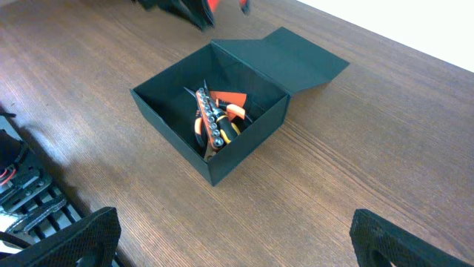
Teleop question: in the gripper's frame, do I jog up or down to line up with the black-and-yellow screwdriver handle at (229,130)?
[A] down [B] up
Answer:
A
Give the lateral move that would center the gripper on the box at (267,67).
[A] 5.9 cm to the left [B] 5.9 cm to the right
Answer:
B
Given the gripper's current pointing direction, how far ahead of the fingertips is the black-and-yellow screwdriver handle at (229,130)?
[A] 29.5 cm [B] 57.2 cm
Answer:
A
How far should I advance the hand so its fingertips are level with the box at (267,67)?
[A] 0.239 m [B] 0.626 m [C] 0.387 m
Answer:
C
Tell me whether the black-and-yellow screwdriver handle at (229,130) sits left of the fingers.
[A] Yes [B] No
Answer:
A
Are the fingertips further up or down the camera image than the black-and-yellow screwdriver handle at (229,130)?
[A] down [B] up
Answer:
A
